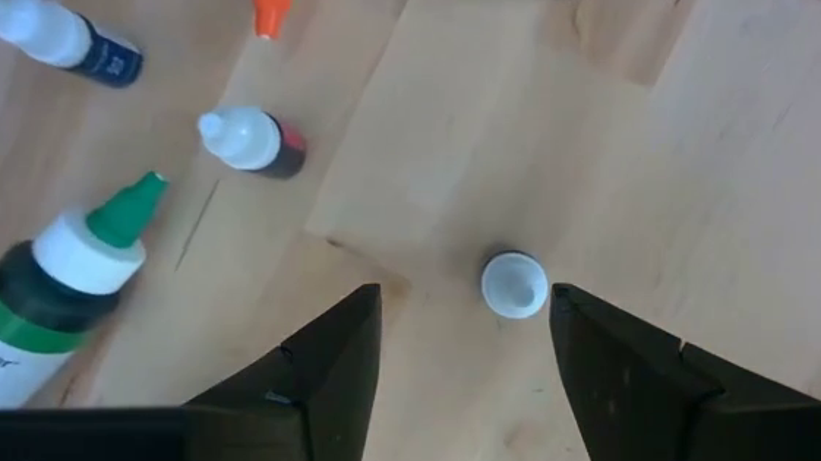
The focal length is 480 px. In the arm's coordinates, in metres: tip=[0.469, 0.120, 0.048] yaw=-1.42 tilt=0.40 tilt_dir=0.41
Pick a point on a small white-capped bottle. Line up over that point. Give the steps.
Small white-capped bottle: pixel (34, 24)
Where the gripper would land: (478, 289)
Error right in the picture ≈ -0.120 m
Error up in the picture ≈ 0.074 m
Picture right, in the arm's axes = (cos(yaw), sin(yaw)) = (cos(-1.42), sin(-1.42)) = (0.150, -0.989)
Picture up, in the arm's axes = (-sin(yaw), cos(yaw)) = (0.989, 0.150)
Move = error right · picture right + error up · picture up = -0.120 · (0.150, -0.989) + 0.074 · (0.989, 0.150) = (0.055, 0.130) m
Target = tip + move = (0.469, 0.120) + (0.055, 0.130) = (0.524, 0.250) m
Distance to move = √(0.055² + 0.130²) = 0.141 m
Lined up already (within 0.02 m)? 0.141 ≥ 0.02, so no
